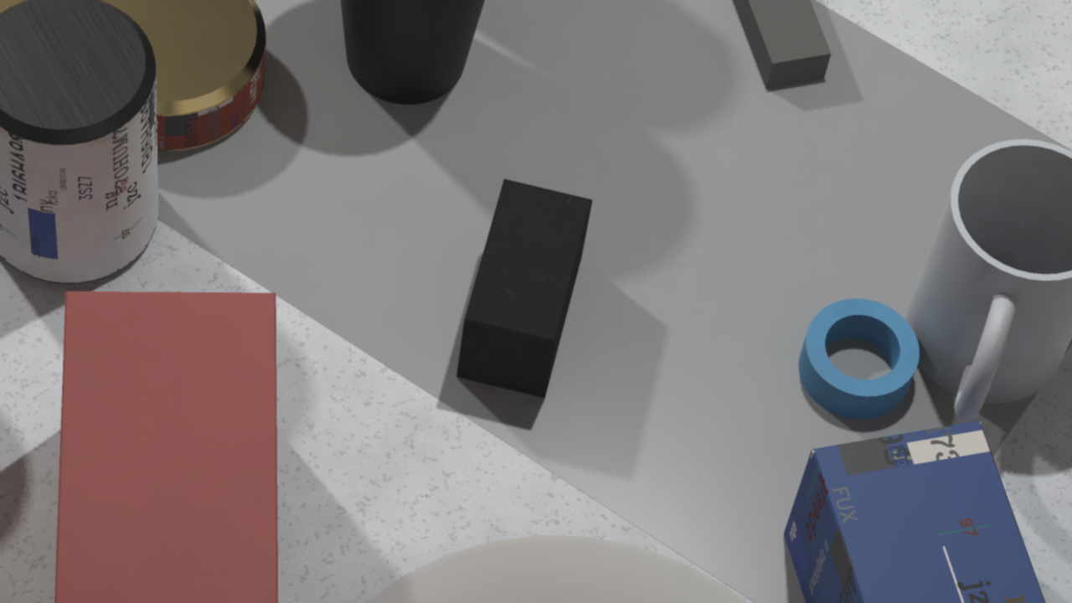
Give me the range from the camera to the box @ (523, 288).
A: 0.42 m
B: 0.24 m
C: 1.28 m
D: 0.73 m
Answer: C
Report the depth value at the can @ (75, 140).
A: 1.23 m
B: 2.48 m
C: 5.02 m
D: 10.15 m
Answer: A
How far is the mug @ (989, 301) from the can @ (75, 140)?
A: 0.37 m
B: 0.09 m
C: 0.18 m
Answer: A
Estimate the distance between the camera and the surface at (144, 340).
A: 1.19 m
B: 0.27 m
C: 0.57 m
D: 2.50 m
Answer: A
Camera-to-surface at (1067, 322) range?
A: 0.79 m
B: 3.39 m
C: 2.09 m
D: 1.29 m
Answer: D
Does the mug @ (989, 301) lie beyond 0.7 m of the camera?
A: Yes
B: No
Answer: A
